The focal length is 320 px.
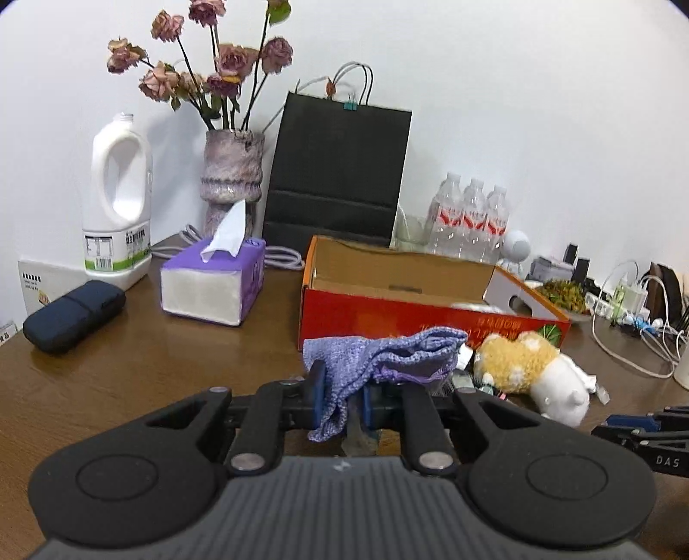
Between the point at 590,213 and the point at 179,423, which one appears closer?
the point at 179,423

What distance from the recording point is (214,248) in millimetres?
326

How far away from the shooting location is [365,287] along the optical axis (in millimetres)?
538

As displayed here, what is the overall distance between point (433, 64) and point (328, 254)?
539 millimetres

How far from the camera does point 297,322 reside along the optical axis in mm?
391

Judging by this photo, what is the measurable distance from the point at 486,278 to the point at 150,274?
579mm

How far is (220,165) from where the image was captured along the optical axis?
1.864 feet

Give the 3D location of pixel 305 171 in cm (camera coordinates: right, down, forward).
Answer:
(-7.2, -22.8, 59.1)

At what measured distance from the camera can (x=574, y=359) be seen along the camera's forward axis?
0.39 m

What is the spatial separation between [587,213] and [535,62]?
0.47 meters

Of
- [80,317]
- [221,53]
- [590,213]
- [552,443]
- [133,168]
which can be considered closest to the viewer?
[552,443]

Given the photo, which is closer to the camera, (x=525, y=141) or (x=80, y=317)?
(x=80, y=317)

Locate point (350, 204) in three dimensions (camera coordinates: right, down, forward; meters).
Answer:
(0.014, -0.167, 0.617)

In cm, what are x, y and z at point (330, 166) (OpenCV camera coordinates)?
(-2.5, -23.8, 59.3)

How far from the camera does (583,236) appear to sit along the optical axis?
2.512 ft

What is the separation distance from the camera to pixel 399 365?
0.359 ft

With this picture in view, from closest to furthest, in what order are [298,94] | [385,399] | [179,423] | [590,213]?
[179,423]
[385,399]
[298,94]
[590,213]

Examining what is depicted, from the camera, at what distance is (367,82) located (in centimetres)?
62.3

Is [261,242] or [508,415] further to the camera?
[261,242]

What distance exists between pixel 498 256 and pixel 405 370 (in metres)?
0.76

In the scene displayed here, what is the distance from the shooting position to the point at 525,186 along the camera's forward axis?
717mm

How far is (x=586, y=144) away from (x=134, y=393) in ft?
3.64

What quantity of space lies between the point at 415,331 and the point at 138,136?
1.418 ft
